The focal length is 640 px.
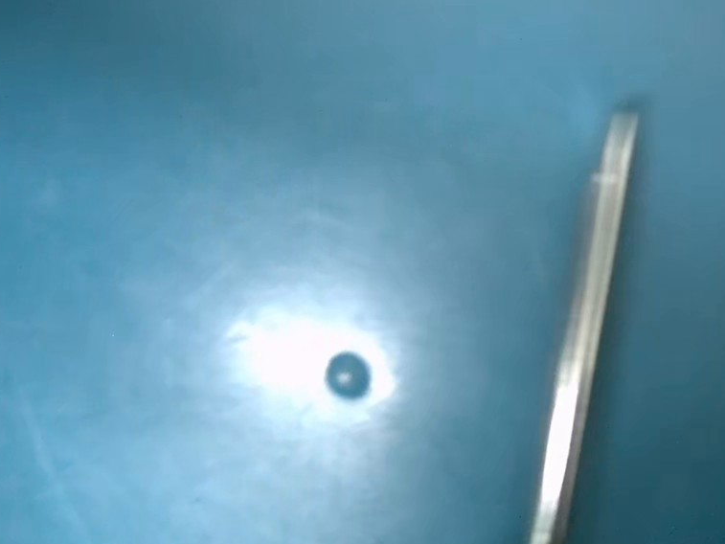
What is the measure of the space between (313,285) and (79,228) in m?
0.030

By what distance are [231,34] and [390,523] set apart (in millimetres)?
61

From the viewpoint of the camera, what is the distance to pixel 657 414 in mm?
75

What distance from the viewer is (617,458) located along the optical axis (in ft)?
0.248

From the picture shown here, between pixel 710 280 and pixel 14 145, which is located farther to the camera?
pixel 14 145

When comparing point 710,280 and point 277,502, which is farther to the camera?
point 277,502

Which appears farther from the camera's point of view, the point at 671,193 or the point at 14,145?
the point at 14,145

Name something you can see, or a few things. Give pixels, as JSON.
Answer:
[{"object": "clear-handled screwdriver", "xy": [579, 366]}]

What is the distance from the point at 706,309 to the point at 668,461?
0.73 inches

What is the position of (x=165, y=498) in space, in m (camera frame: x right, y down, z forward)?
(-0.028, 0.031, 0.100)

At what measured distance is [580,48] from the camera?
70 mm

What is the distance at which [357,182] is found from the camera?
8.1 centimetres

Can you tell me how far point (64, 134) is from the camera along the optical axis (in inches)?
3.52

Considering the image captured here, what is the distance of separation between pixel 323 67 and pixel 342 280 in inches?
0.92

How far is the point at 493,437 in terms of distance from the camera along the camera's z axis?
8.2 centimetres

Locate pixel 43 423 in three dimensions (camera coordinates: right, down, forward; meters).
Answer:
(-0.044, 0.021, 0.102)

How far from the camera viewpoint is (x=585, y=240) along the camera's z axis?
7.4 centimetres

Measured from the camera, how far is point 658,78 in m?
0.068
